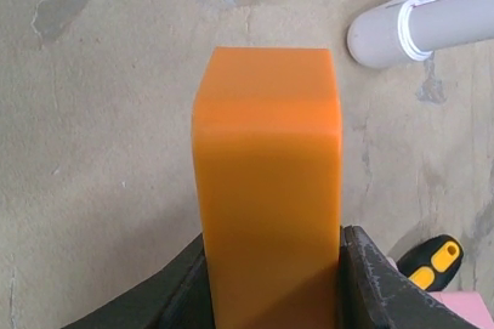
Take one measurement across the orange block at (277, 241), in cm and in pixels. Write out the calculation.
True size ≈ 3.0 cm
Edges: (204, 241), (338, 241)
Size in pixels = 338 - 204 = 134 px
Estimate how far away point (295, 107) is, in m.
0.105
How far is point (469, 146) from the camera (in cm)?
39.8
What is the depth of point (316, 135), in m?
0.103
